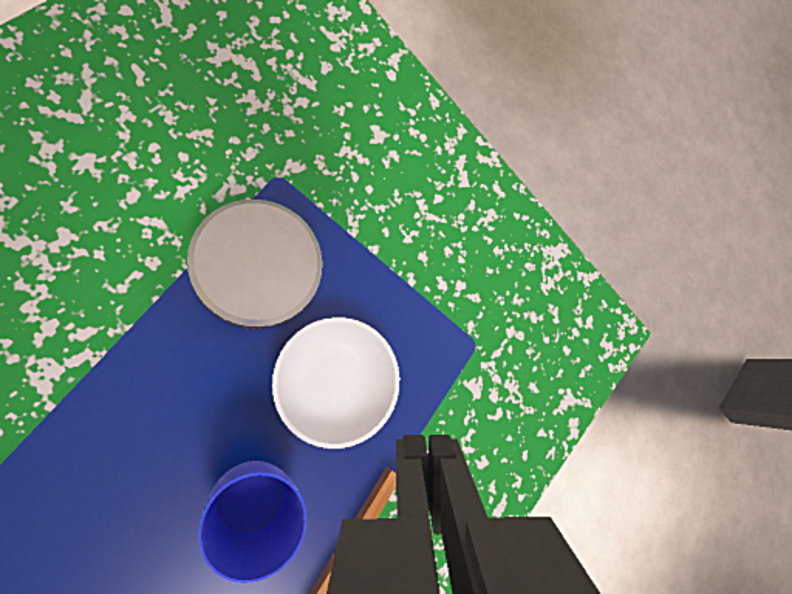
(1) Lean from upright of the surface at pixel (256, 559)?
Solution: 3 deg
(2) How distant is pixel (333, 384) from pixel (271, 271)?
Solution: 9.4 cm
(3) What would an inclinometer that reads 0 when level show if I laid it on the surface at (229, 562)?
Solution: 88 deg
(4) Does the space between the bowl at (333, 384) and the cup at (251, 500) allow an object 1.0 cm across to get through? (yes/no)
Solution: yes
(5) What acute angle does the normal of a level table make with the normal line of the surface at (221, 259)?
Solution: 0 deg
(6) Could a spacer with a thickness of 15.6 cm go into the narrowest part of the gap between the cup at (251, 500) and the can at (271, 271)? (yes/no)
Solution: no
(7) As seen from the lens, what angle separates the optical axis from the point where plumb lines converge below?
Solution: 21 deg
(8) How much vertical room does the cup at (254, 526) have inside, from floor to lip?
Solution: 5.7 cm
